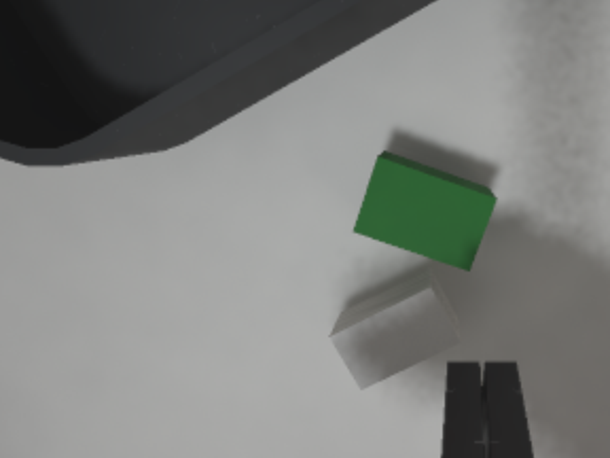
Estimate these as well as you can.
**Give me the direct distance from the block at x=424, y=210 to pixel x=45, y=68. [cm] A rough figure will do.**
13 cm

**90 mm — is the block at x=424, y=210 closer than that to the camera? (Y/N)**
N

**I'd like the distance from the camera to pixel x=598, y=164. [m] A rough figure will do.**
0.18 m

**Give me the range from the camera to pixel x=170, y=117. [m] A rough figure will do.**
0.16 m

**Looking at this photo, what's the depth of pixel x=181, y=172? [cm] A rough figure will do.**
22 cm

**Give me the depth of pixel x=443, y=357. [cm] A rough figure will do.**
21 cm

